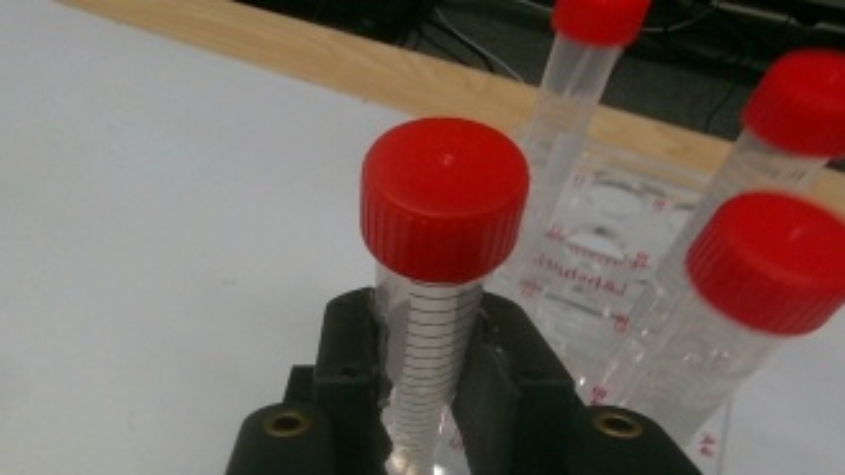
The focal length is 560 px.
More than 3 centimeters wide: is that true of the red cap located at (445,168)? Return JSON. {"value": false}
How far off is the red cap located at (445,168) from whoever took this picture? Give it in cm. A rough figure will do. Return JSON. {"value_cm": 6}
